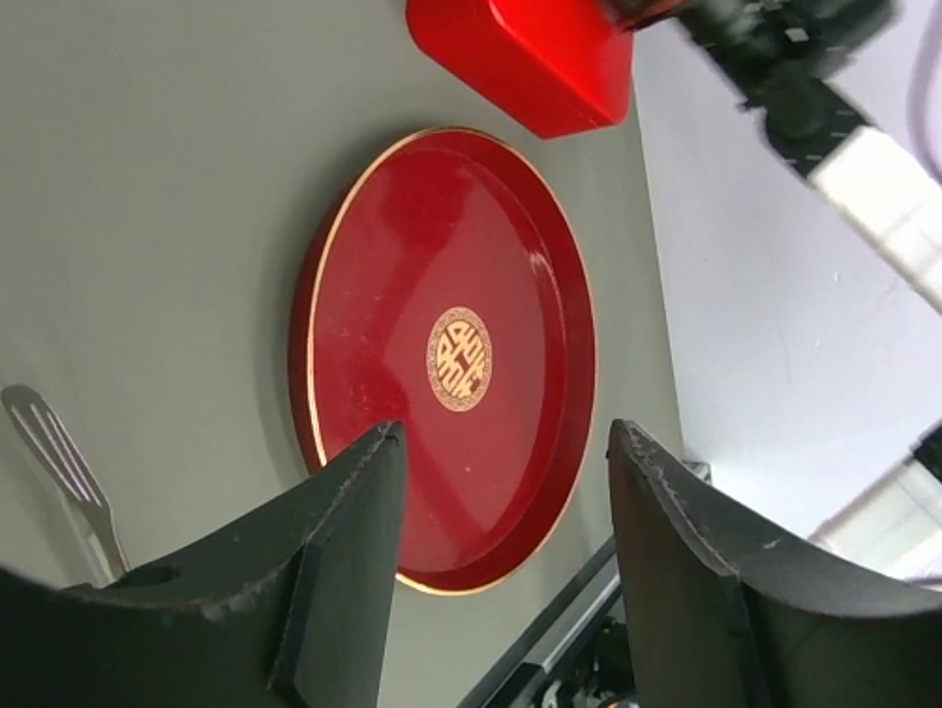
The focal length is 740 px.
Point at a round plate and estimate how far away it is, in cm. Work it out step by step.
Position in the image: (443, 323)
Opposite edges: (441, 130), (441, 592)
Size in pixels = 592 - 130 = 462 px
Real size: about 29.1 cm
Depth = focal length * real size / size in pixels = 740 * 29.1 / 462 = 46.6 cm
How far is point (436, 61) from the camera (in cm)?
49.1
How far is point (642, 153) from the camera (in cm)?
76.3
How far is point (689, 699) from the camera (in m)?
0.082
